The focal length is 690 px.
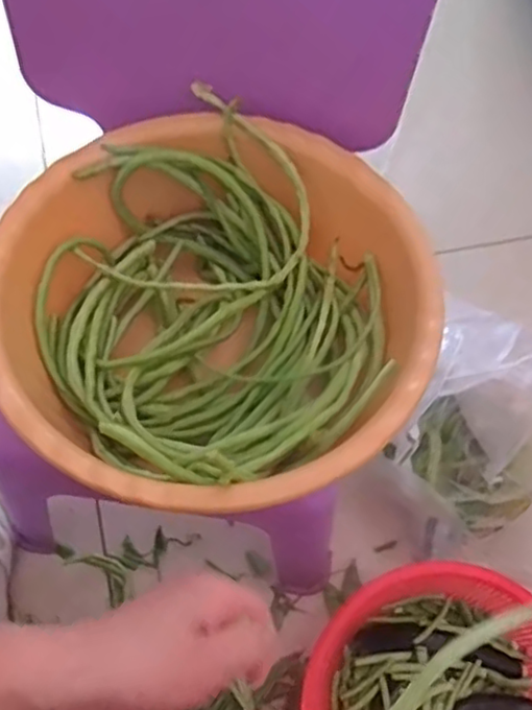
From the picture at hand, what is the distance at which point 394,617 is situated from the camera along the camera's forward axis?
0.71m

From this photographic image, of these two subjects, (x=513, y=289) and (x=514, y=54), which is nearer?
(x=513, y=289)

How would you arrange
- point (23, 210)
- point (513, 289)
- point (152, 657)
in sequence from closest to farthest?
point (152, 657) < point (23, 210) < point (513, 289)

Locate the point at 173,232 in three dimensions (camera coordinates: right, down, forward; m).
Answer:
(-0.075, -0.097, 0.567)

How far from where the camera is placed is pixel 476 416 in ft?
2.27

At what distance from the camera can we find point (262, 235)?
0.55 metres

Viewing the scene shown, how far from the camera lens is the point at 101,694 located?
0.29 metres

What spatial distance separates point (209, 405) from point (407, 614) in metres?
0.36

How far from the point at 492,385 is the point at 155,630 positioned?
0.47m

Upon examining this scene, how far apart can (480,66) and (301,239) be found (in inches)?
24.53

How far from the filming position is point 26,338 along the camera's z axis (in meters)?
0.48

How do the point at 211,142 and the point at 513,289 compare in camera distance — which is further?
the point at 513,289

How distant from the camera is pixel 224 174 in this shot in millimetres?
535

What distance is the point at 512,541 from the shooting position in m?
0.72

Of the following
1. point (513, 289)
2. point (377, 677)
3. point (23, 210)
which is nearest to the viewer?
point (23, 210)

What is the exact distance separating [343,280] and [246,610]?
0.945 ft

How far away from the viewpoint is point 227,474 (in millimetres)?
394

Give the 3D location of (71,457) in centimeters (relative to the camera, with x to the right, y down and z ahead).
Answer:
(-11.6, 6.2, 40.1)

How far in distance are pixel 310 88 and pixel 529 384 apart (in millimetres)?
332

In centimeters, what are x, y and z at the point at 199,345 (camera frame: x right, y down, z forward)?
(-5.1, -0.6, 52.6)

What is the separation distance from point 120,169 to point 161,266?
78 mm

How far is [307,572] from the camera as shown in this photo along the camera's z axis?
2.369 ft

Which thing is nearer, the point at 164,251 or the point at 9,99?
the point at 164,251
